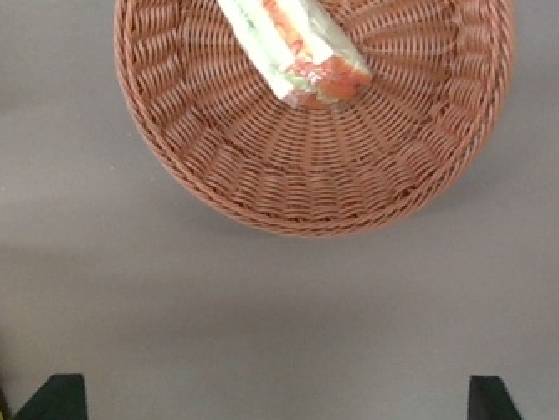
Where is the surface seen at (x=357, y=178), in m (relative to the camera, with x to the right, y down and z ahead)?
(0.065, -0.027, 0.535)

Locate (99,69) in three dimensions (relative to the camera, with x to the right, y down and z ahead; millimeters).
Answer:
(-149, -118, 550)

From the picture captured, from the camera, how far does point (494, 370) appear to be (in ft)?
2.00

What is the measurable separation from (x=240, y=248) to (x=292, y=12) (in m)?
0.25

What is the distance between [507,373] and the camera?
24.01 inches

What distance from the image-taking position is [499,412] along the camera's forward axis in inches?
4.97

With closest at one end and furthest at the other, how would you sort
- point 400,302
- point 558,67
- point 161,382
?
point 558,67 < point 400,302 < point 161,382

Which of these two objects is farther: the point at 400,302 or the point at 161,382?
the point at 161,382

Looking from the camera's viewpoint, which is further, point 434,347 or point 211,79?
point 434,347

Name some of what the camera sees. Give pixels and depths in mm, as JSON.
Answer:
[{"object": "sandwich", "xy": [285, 19], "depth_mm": 415}, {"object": "basket", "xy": [176, 136], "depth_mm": 521}]

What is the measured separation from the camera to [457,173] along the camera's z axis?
483 mm

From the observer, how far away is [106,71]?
55.0 centimetres

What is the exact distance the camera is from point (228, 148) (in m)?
0.55

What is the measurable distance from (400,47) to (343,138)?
87mm

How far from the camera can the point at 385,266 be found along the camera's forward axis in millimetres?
584

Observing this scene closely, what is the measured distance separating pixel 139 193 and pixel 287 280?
153 mm

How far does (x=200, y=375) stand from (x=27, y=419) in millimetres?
534

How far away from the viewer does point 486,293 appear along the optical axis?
58.2cm
